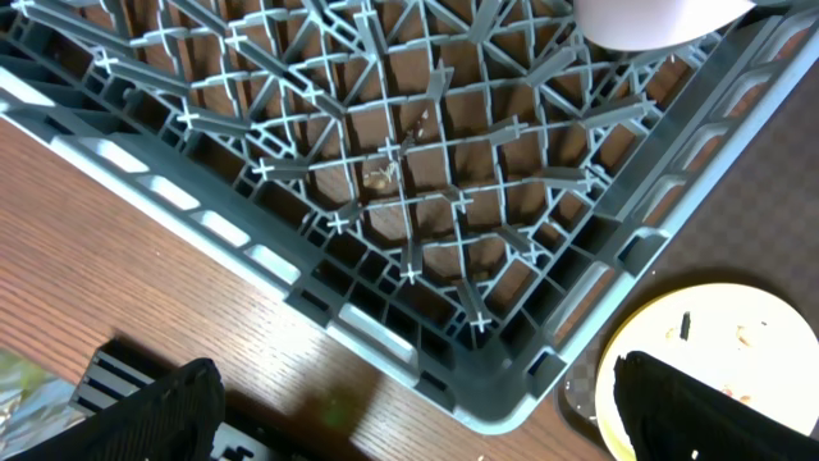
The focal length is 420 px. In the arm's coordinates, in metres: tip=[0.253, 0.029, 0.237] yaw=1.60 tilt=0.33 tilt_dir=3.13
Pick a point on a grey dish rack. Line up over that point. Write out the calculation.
Grey dish rack: pixel (481, 351)
Going straight down, the gripper lands at: (407, 234)
Gap right in the image ≈ 0.060 m
Gap up in the image ≈ -0.094 m
Image right, in the arm's axes = (cos(yaw), sin(yaw)) = (cos(1.60), sin(1.60)) = (-0.029, 1.000)
Image up, in the arm's axes = (-sin(yaw), cos(yaw)) = (-1.000, -0.029)
Move = gap right × image right + gap up × image up = 0.060 × (-0.029, 1.000) + (-0.094) × (-1.000, -0.029) = (0.092, 0.063) m
New position = tip + move = (0.253, 0.029) + (0.092, 0.063) = (0.345, 0.092) m
Distance to move = √(0.092² + 0.063²) = 0.112 m
Lined up already (within 0.02 m)? 0.112 ≥ 0.02, so no
